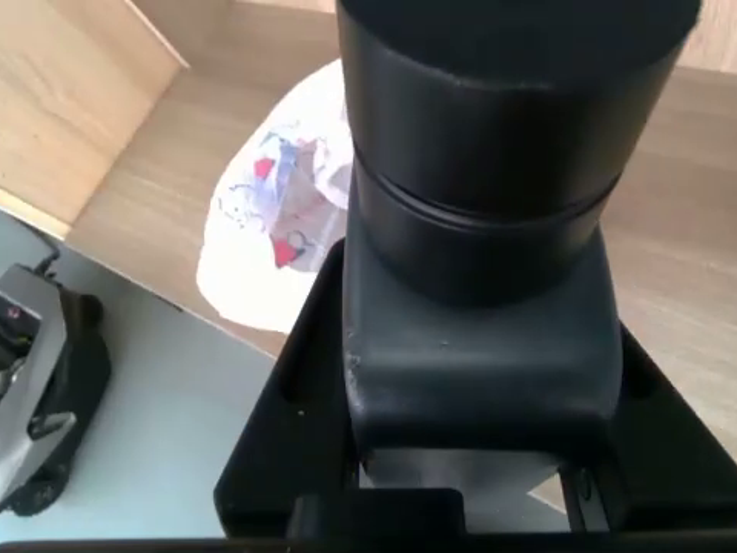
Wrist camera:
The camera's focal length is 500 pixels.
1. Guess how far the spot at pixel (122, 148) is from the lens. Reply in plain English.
The range from the camera to the spot at pixel (122, 148) is 0.790 m.
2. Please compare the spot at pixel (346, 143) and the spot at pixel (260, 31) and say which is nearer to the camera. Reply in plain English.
Of the spot at pixel (346, 143) and the spot at pixel (260, 31), the one in front from the camera's view is the spot at pixel (346, 143).
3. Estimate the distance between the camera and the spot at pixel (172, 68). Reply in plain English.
The spot at pixel (172, 68) sits 0.798 m from the camera.
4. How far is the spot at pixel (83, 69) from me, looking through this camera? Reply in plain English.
The distance from the camera to the spot at pixel (83, 69) is 0.706 m.
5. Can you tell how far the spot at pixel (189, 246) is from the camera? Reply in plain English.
The z-distance from the camera to the spot at pixel (189, 246) is 0.665 m.
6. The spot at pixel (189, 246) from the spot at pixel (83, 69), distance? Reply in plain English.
The Euclidean distance from the spot at pixel (189, 246) to the spot at pixel (83, 69) measures 0.295 m.
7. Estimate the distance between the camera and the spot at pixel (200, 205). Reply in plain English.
In this image, the depth of the spot at pixel (200, 205) is roughly 0.684 m.
